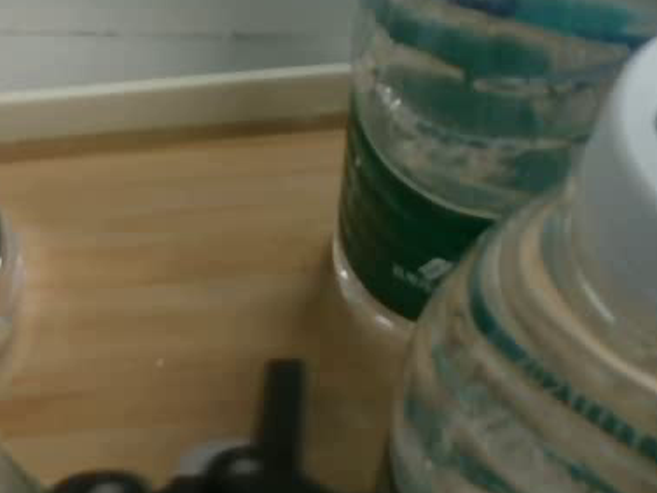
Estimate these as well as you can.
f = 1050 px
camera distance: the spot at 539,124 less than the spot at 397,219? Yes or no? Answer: Yes
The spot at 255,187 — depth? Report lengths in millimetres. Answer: 314 millimetres
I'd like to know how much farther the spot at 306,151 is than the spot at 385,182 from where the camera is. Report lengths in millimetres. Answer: 100 millimetres
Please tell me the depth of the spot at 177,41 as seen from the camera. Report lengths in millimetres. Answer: 336 millimetres
